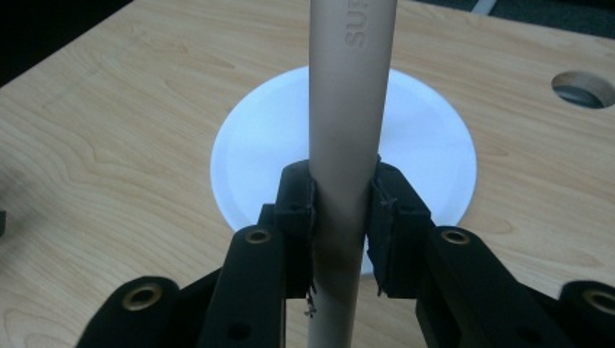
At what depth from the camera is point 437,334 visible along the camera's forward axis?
6.8cm

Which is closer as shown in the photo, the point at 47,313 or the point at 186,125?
the point at 47,313

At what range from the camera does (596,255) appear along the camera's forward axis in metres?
0.202

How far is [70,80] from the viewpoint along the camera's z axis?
1.191 feet

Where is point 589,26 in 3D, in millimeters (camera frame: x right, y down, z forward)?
(1104, -574, 1228)

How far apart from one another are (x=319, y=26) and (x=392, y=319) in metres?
0.181

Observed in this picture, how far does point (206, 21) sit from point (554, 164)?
40.9 centimetres

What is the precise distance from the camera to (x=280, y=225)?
7.6 centimetres

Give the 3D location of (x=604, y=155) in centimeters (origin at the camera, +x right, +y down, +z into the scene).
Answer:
(22.9, -1.4, 24.2)

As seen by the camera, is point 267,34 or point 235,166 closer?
point 235,166

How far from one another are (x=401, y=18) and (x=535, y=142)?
209 millimetres

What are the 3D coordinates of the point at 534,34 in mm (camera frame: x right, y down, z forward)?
(239, -147, 329)

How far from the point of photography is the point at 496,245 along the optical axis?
212 mm

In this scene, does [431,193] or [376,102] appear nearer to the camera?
[376,102]

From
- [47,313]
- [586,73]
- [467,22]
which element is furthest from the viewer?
[467,22]

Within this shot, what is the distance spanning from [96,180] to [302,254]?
269 millimetres

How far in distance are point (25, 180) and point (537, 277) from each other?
1.359 feet

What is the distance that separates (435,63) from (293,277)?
306 mm

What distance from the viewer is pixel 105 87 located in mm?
349

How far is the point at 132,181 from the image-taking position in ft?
0.887

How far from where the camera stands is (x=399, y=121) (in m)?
0.267

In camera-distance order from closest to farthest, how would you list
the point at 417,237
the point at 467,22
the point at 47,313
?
1. the point at 417,237
2. the point at 47,313
3. the point at 467,22

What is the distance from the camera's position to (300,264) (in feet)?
0.261
